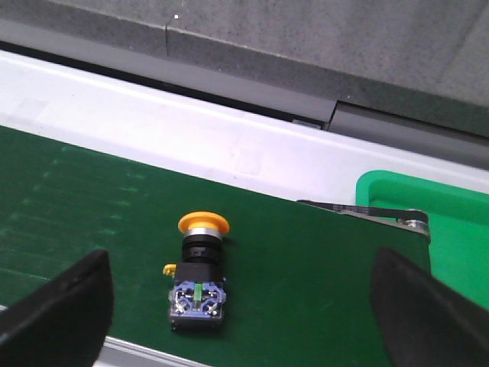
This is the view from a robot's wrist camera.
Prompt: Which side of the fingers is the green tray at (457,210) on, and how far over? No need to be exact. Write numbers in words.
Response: right two hundred thirty-three millimetres

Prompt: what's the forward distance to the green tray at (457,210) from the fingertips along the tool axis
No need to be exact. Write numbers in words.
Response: two hundred eighty-three millimetres

